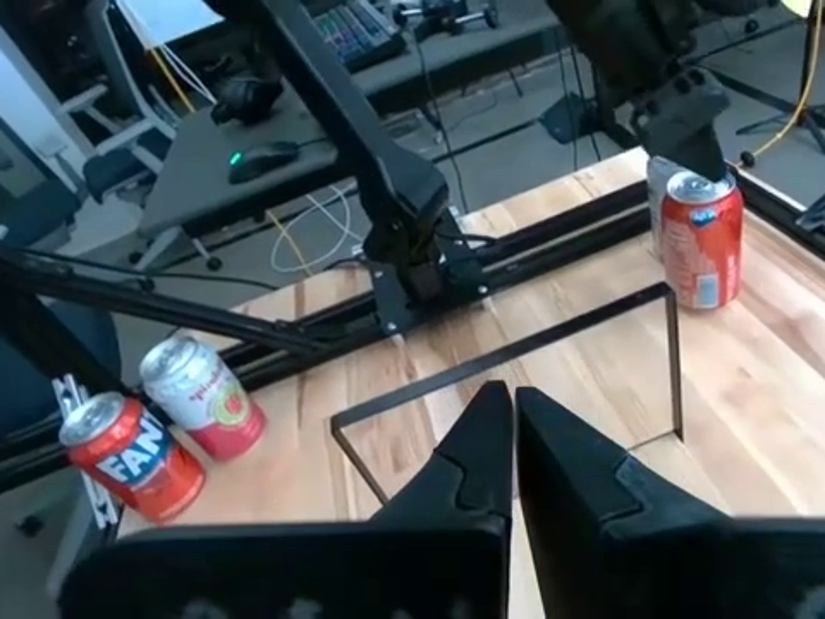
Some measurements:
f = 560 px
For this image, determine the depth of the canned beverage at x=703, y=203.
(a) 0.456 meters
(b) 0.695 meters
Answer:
(a)
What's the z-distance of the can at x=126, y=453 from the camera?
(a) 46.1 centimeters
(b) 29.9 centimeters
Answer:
(a)
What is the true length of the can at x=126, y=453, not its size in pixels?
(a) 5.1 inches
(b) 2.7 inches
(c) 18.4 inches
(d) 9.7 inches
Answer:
(a)
